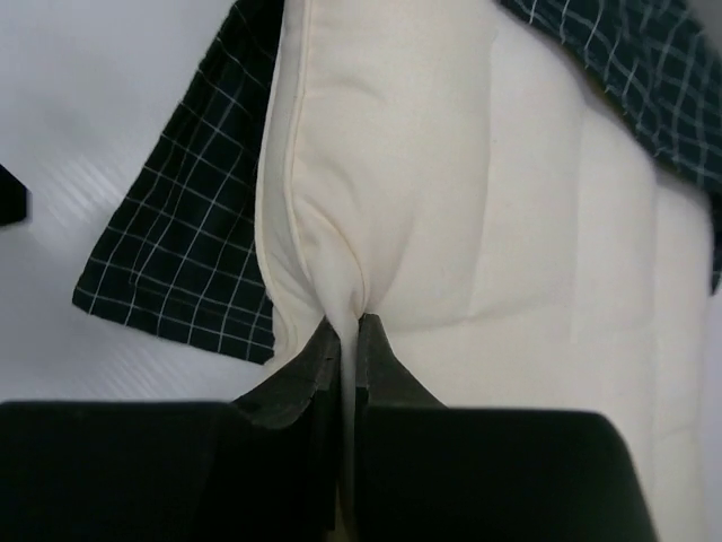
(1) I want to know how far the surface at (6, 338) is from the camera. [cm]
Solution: 24.0
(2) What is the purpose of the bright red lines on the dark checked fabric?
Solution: The lines are whitish, not red.
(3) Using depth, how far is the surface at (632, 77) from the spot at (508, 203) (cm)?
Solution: 14.4
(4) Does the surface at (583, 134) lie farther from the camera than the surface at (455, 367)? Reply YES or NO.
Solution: YES
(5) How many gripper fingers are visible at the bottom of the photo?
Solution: There are two gripper fingers visible.
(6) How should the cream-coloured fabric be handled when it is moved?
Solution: Grasp a fold firmly and pull gently.
